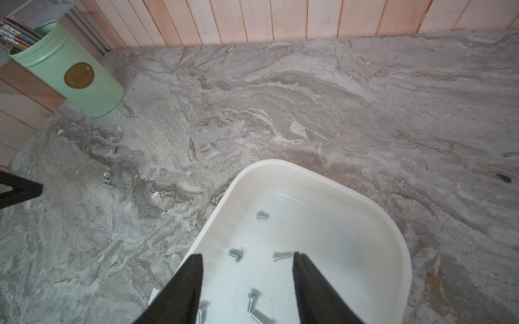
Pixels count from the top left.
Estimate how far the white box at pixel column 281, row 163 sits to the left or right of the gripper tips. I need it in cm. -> 3.4 cm to the right
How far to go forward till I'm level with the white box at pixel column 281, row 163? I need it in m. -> Approximately 0.116 m
